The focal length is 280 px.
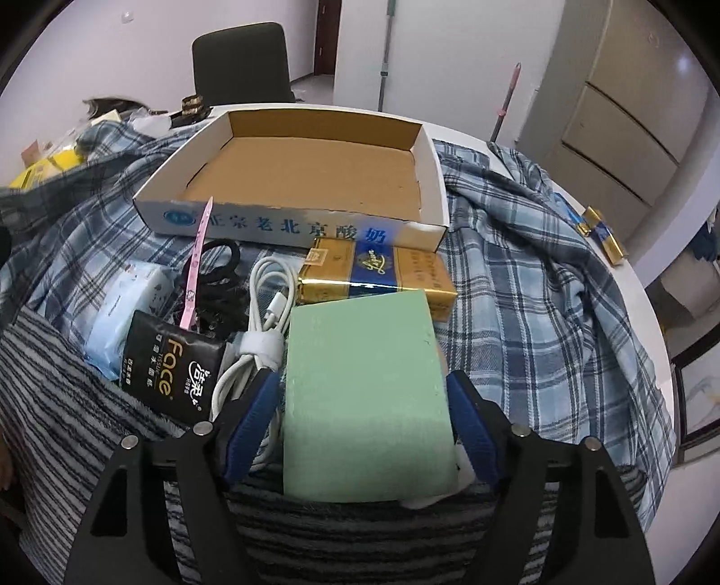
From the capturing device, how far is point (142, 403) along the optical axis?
0.10 metres

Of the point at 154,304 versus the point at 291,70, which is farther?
the point at 291,70

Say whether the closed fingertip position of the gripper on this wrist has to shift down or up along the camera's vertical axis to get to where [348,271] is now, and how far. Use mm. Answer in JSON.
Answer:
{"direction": "up", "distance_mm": 52}

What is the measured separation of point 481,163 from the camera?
0.32 metres

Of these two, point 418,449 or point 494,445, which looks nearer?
point 494,445

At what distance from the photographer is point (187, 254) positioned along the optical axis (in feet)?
0.59

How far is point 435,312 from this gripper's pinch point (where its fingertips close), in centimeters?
5.3

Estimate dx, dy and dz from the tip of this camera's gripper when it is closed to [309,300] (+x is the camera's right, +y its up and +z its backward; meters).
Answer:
(-0.027, 0.036, -0.015)

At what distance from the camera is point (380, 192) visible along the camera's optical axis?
0.24 metres

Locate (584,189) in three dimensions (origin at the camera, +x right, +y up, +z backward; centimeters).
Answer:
(81.3, 40.0, -68.5)

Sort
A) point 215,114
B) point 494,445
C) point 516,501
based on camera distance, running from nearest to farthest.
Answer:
point 516,501
point 494,445
point 215,114

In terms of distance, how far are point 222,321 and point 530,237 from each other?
246 millimetres

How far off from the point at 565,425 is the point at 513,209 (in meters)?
0.19

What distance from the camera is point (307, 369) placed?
119 millimetres

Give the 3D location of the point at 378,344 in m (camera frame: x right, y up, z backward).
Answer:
(0.009, -0.020, -0.124)

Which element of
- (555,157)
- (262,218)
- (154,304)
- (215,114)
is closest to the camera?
(154,304)

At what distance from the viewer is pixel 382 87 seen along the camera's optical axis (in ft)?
3.39

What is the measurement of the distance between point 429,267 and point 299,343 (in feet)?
0.28

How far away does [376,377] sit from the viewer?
0.11 m

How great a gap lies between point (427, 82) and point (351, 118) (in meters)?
1.11

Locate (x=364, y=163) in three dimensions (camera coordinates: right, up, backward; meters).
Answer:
(0.006, 0.144, -0.266)

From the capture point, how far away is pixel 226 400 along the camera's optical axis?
116 millimetres

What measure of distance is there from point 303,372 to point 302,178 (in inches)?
7.62

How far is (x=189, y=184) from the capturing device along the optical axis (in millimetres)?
227

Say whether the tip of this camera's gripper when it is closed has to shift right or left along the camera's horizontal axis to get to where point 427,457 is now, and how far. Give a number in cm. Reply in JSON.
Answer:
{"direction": "right", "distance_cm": 2.5}

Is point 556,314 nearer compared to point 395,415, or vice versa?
point 395,415

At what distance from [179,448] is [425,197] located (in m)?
0.24
